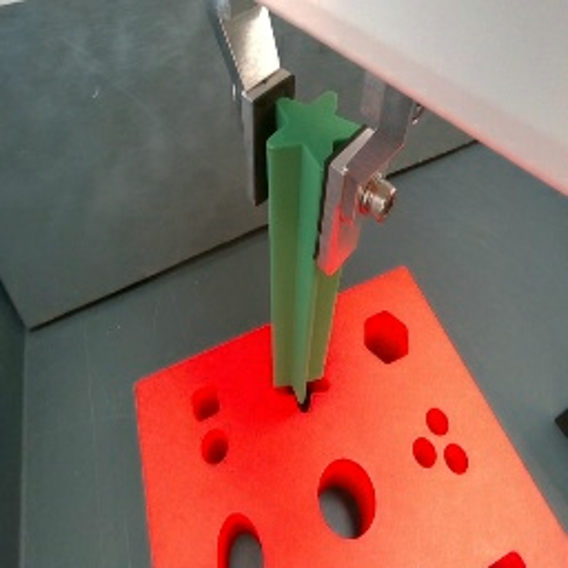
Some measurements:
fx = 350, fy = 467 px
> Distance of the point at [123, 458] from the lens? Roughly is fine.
About 0.28 m
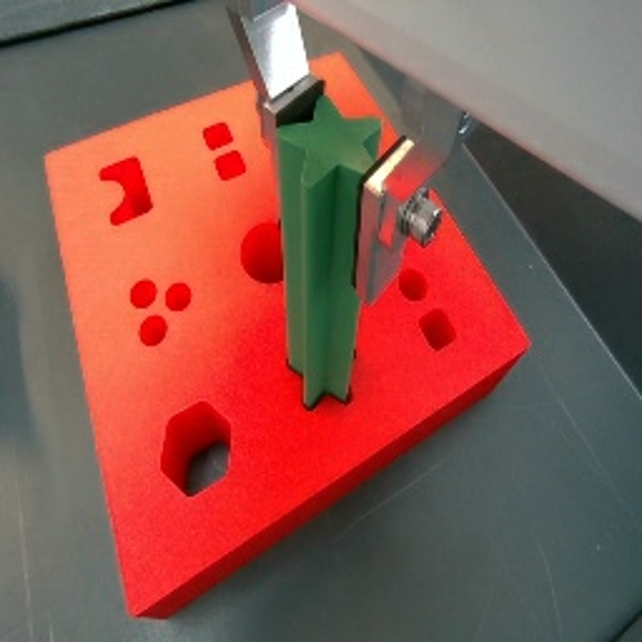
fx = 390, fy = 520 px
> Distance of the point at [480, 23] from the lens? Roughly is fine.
About 0.07 m
